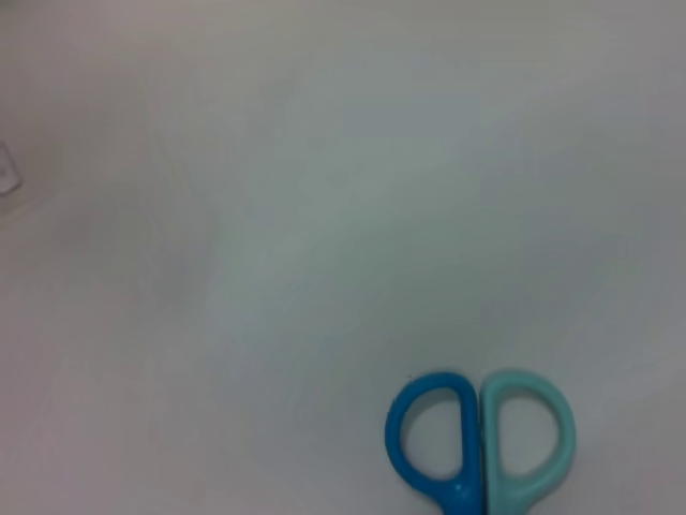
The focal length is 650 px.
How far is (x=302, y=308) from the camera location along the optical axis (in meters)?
0.195

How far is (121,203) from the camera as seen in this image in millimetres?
198

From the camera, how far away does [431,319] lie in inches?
7.58

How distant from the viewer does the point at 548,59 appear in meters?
0.192

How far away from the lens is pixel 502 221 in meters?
0.192

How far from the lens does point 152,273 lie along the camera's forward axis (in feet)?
0.647

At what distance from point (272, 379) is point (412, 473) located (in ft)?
0.159

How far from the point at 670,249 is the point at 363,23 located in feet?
0.363

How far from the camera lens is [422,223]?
0.193 metres

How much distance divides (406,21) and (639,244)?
0.094m

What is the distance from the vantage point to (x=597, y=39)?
0.627 ft

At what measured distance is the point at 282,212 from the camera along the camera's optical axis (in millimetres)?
195

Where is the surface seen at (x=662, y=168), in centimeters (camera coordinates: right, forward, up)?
(9.4, 19.0, 2.6)

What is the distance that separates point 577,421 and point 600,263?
0.151 ft

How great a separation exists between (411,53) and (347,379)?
9.8 centimetres

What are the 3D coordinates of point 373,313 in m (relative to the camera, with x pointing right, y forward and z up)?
(0.011, 0.194, -0.016)

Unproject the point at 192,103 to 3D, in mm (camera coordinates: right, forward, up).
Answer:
(-43, 197, 47)

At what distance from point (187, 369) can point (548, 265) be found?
0.364ft
